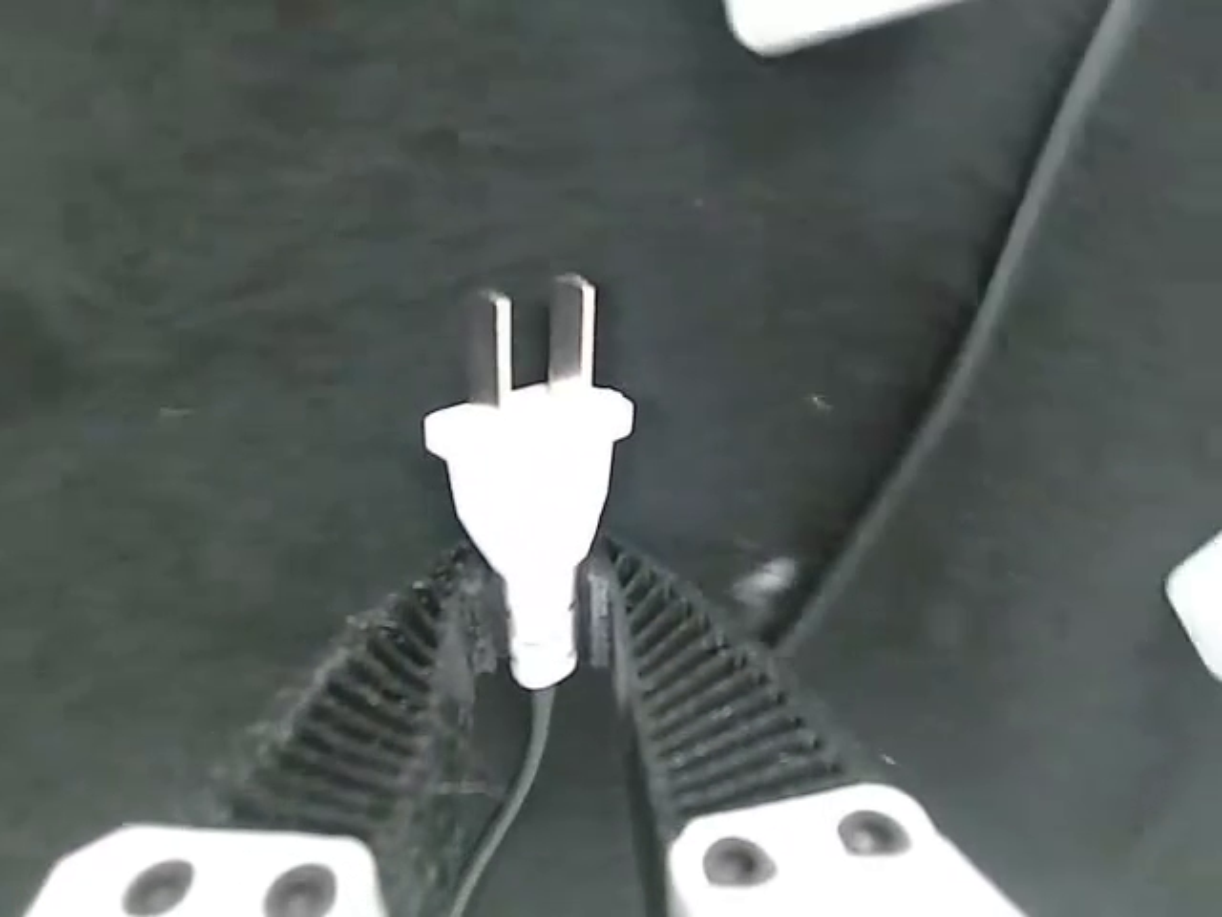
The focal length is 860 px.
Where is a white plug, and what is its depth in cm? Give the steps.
Pixel: (529, 461)
Edge pixels: (455, 511), (614, 456)
Apparent size = sqrt((614 - 455)^2 + (511 - 456)^2) = 168 px
Real size: about 2.1 cm
Depth = focal length * real size / apparent size = 860 * 2.1 / 168 = 10.8 cm
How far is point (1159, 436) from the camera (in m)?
0.146
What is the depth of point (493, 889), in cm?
13.9
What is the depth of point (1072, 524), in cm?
14.7
